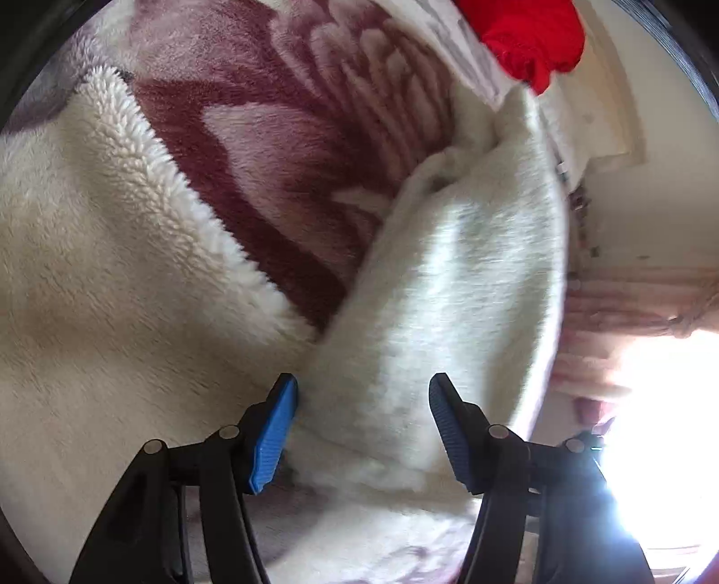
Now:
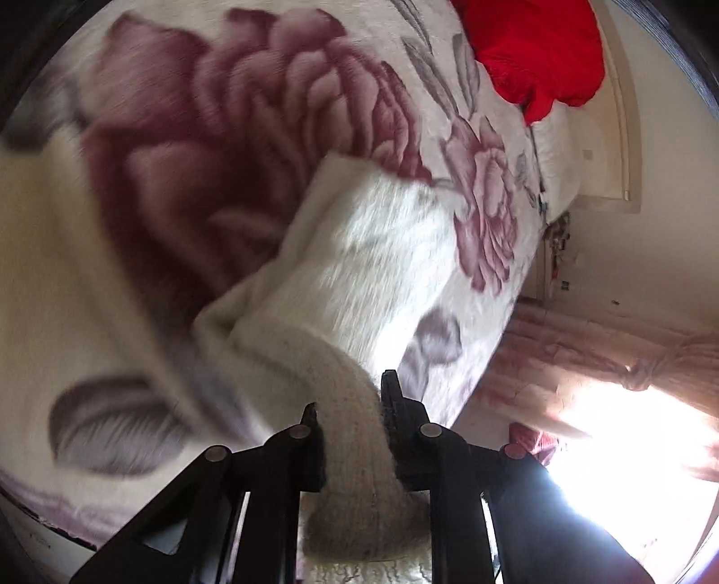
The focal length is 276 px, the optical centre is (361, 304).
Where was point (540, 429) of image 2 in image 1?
[602, 398]
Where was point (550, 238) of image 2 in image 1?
[573, 208]
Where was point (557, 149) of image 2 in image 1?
[563, 119]
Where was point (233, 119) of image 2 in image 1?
[330, 84]
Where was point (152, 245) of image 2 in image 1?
[261, 229]
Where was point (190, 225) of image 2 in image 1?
[310, 202]
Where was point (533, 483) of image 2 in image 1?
on the gripper
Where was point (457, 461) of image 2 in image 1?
on the gripper
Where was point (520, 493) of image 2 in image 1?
on the gripper
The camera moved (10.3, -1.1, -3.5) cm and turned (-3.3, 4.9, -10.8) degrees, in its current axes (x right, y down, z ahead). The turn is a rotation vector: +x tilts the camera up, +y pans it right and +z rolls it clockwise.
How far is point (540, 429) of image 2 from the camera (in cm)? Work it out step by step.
Match in image 1: (602, 398)
Lens distortion: too large to triangulate
Estimated depth ≈ 104.3 cm
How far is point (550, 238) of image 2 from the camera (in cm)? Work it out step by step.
Match in image 1: (573, 208)
Lens distortion: too large to triangulate
Estimated depth ≈ 110.7 cm
